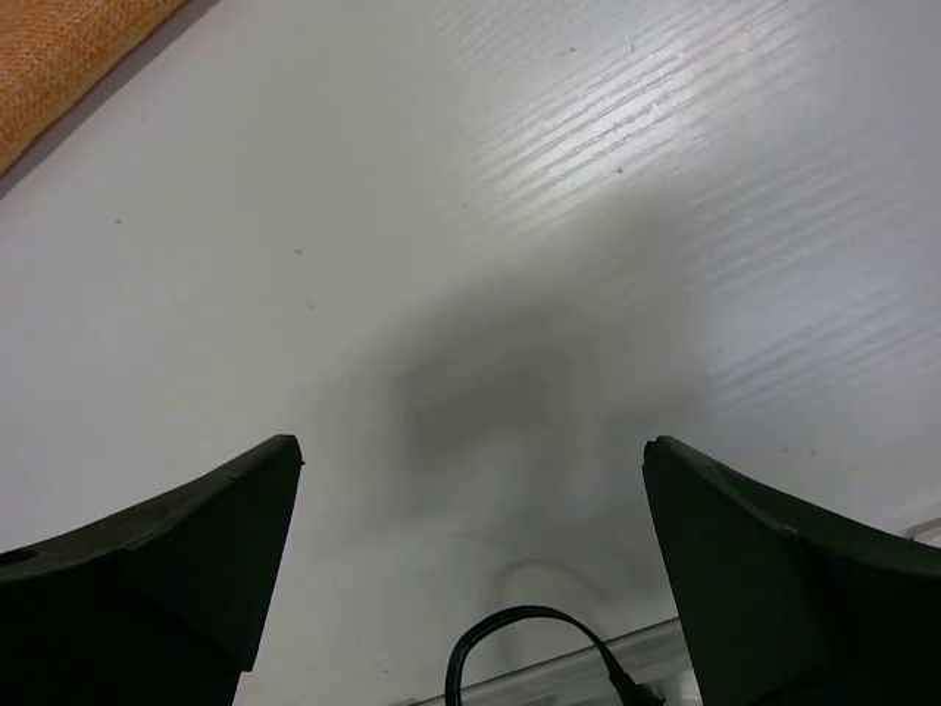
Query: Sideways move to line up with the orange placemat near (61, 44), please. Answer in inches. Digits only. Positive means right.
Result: -5.2
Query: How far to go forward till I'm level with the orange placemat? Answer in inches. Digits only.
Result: 4.6
